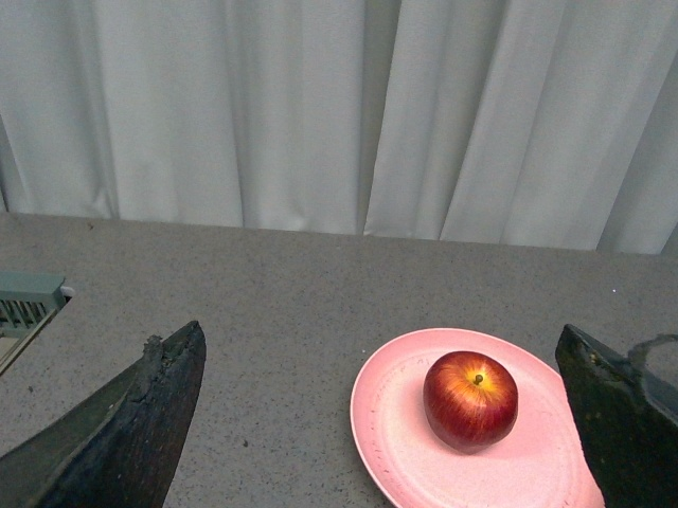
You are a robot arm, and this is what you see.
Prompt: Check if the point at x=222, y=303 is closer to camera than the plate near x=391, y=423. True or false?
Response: False

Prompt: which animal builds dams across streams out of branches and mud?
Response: Beavers build dams out of branches and mud.

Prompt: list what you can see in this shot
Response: A red apple on a pink plate, a grey speckled surface, pale curtains, a grey-green slotted object at the left edge, and two dark gripper fingers.

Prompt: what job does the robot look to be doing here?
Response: It looks like a pick or place task involving the fruit and its dish.

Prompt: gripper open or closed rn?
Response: Wide open

